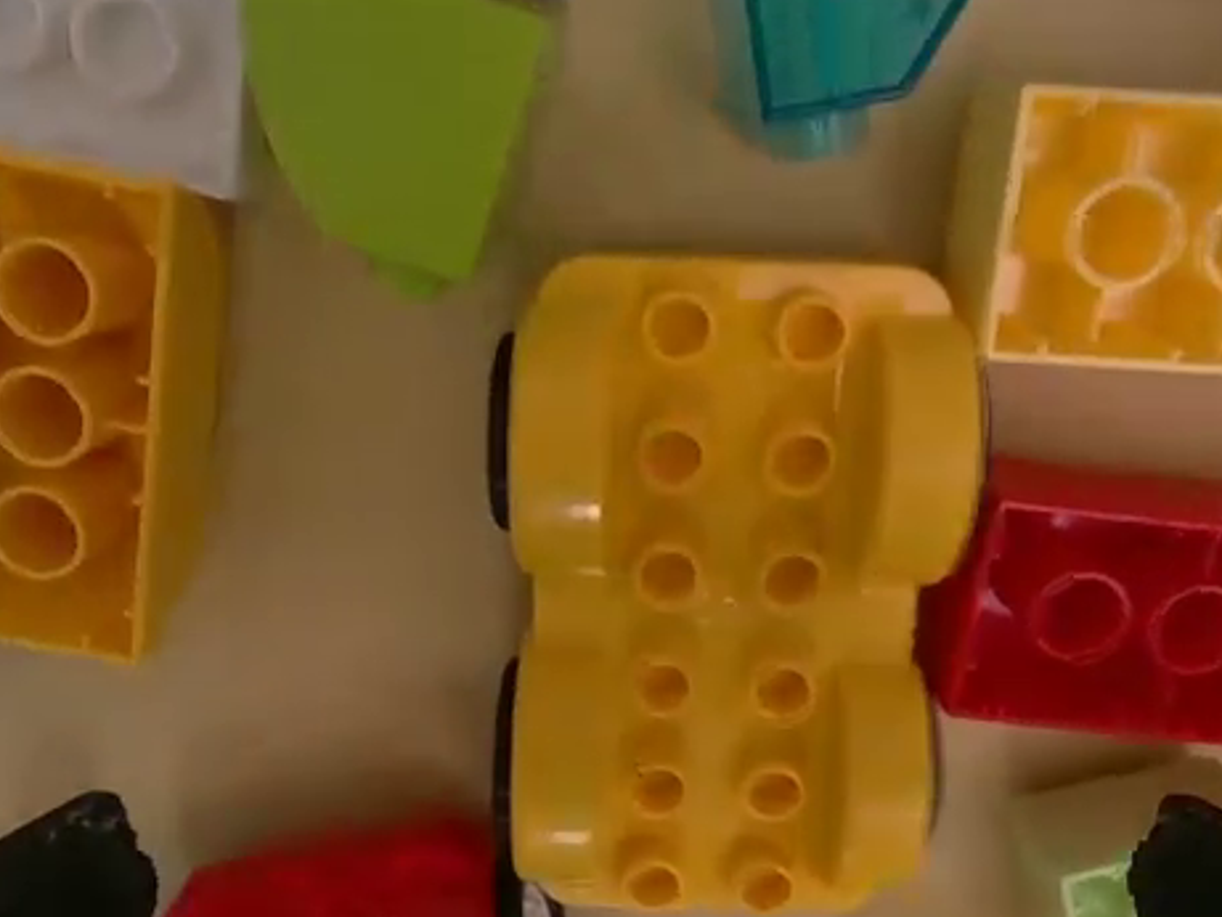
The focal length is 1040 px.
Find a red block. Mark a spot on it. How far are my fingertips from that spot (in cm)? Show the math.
Where the fingertips would meet: at (635, 854), depth ~ 9.5 cm
Red block: at (1191, 632), depth ~ 14.0 cm
Ahead = object depth - fingertip depth = 14.0 - 9.5 = 4.5 cm
Right of the fingertips ~ 7.6 cm
Down from the fingertips ~ -1.4 cm
Distance = sqrt(ahead**2 + right**2 + down**2) = sqrt(4.5**2 + 7.6**2 + (-1.4)**2) = 8.9 cm
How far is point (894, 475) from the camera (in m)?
0.12
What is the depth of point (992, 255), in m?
0.13
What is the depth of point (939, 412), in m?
0.12
